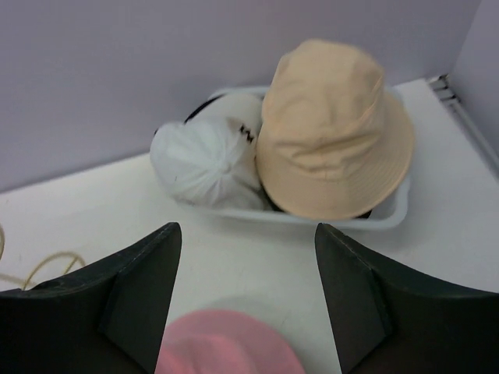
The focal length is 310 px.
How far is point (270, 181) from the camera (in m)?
0.467
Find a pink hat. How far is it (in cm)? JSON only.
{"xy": [207, 342], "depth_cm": 33.4}
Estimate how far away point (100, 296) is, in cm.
7.3
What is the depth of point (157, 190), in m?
0.646
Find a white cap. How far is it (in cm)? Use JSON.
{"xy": [201, 157], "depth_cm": 42.3}
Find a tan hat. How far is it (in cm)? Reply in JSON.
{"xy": [335, 147], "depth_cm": 37.3}
